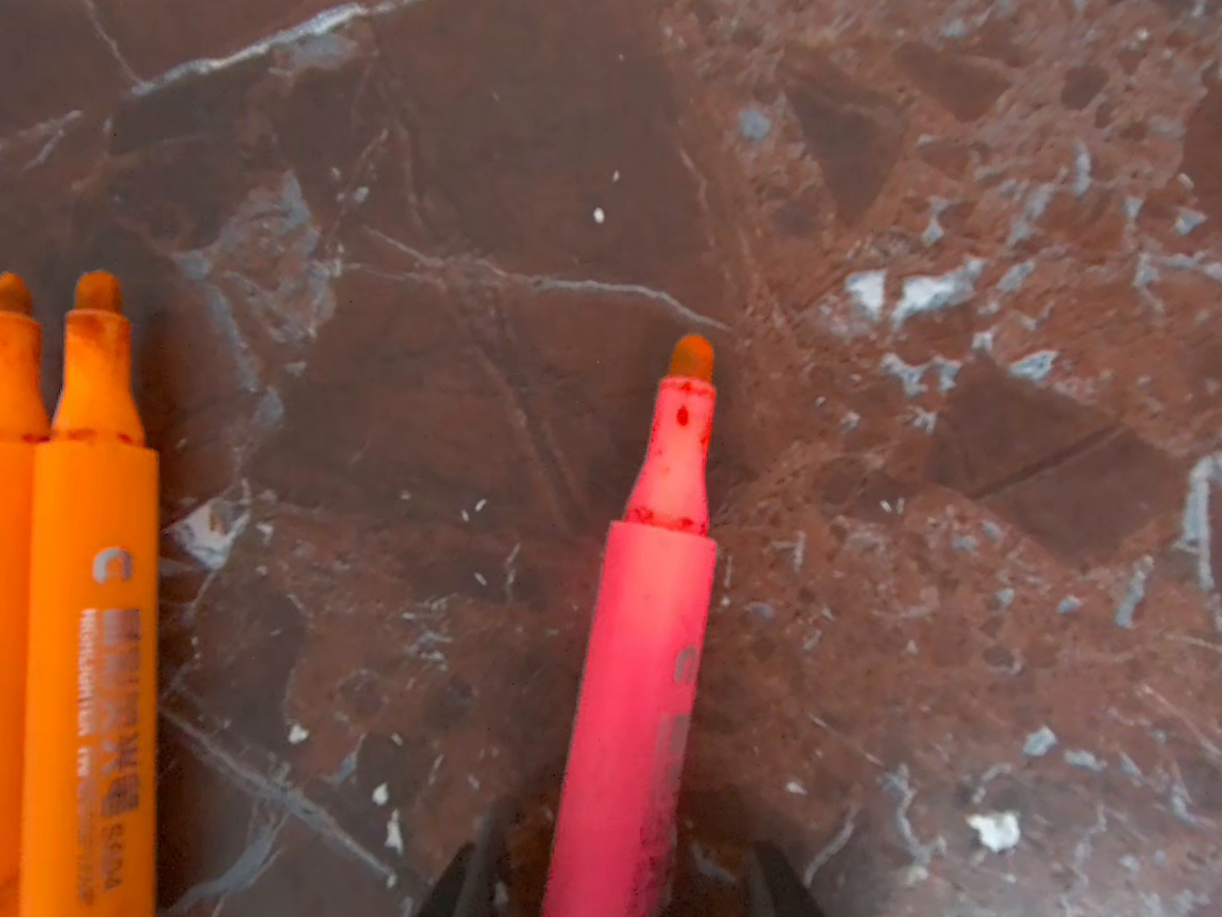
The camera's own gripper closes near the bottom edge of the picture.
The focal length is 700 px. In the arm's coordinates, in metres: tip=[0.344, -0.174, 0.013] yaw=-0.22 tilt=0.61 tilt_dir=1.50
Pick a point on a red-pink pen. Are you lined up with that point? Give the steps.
Red-pink pen: at (639, 675)
Where the gripper would land, going straight down: (613, 891)
Offset right in the image ≈ 0.004 m
Offset up in the image ≈ 0.028 m
Image right, in the arm's axes = (cos(yaw), sin(yaw)) = (cos(-0.22), sin(-0.22)) = (0.976, -0.218)
Image up, in the arm's axes = (-sin(yaw), cos(yaw)) = (0.218, 0.976)
Move = offset right × image right + offset up × image up = 0.004 × (0.976, -0.218) + 0.028 × (0.218, 0.976) = (0.010, 0.026) m
New position = tip + move = (0.344, -0.174) + (0.010, 0.026) = (0.354, -0.148) m
Distance to move = √(0.010² + 0.026²) = 0.028 m
Lined up (within 0.02 m)? 0.028 ≥ 0.02, so no
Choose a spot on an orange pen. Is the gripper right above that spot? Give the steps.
Orange pen: at (94, 545)
Where the gripper would land, going straight down: (613, 891)
Offset right in the image ≈ -0.074 m
Offset up in the image ≈ 0.044 m
Image right, in the arm's axes = (cos(yaw), sin(yaw)) = (cos(-0.22), sin(-0.22)) = (0.976, -0.218)
Image up, in the arm's axes = (-sin(yaw), cos(yaw)) = (0.218, 0.976)
Move = offset right × image right + offset up × image up = -0.074 × (0.976, -0.218) + 0.044 × (0.218, 0.976) = (-0.063, 0.059) m
New position = tip + move = (0.344, -0.174) + (-0.063, 0.059) = (0.281, -0.115) m
Distance to move = √((-0.063)² + 0.059²) = 0.086 m
Lined up (within 0.02 m)? 0.086 ≥ 0.02, so no
